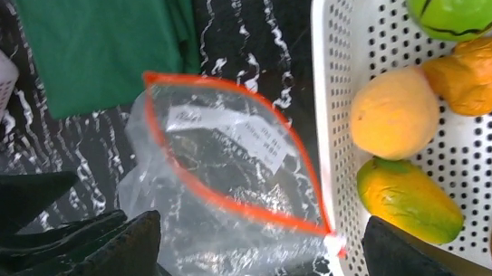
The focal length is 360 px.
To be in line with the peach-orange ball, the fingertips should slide 11.1 centimetres to the right.
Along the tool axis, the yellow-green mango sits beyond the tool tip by 10.9 centimetres.
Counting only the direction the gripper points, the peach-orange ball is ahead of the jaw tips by 14.7 centimetres.
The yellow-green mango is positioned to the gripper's right.
